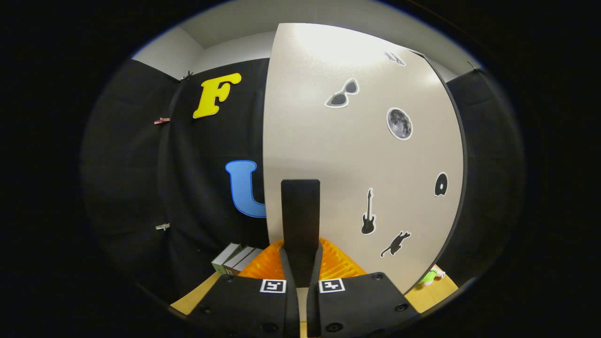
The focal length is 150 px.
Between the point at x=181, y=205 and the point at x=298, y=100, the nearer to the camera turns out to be the point at x=298, y=100.
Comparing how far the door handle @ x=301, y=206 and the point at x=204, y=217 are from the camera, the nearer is the door handle @ x=301, y=206.
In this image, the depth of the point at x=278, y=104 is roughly 130 mm.
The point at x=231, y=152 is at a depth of 652 mm.
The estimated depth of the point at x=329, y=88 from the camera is 130 mm.
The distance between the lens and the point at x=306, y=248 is 113 mm.
